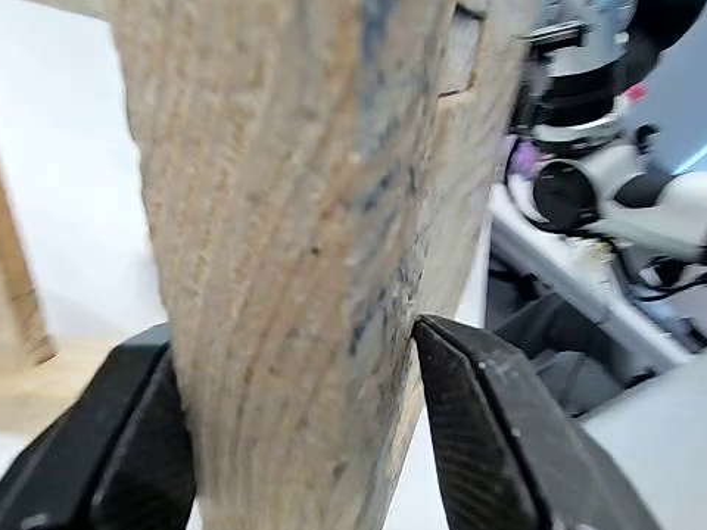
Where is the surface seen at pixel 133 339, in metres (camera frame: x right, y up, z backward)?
(-0.039, -0.013, -0.076)

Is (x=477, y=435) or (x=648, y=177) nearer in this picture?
(x=477, y=435)

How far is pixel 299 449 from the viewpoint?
66mm

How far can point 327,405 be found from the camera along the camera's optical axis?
6.3cm

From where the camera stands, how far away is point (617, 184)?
389mm

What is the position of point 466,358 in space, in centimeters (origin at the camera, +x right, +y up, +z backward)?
(1.8, -1.5, -7.2)

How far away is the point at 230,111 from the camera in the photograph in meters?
0.05

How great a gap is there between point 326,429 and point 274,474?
0.045 feet

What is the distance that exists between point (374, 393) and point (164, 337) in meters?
0.04

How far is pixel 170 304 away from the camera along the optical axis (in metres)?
0.06

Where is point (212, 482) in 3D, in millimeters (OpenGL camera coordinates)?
(-25, -39, -75)

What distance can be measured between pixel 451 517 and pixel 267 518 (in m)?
0.03

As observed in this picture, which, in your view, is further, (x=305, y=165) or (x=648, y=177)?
(x=648, y=177)

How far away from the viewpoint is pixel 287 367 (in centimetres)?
6.1

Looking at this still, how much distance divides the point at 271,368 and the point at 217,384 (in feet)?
0.03

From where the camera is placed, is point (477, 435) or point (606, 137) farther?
point (606, 137)

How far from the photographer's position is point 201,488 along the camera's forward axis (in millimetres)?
77

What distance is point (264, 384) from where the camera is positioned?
0.206ft

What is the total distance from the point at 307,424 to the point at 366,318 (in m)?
0.02

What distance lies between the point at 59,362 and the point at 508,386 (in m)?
0.20

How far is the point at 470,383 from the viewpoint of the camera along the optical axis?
0.07 metres
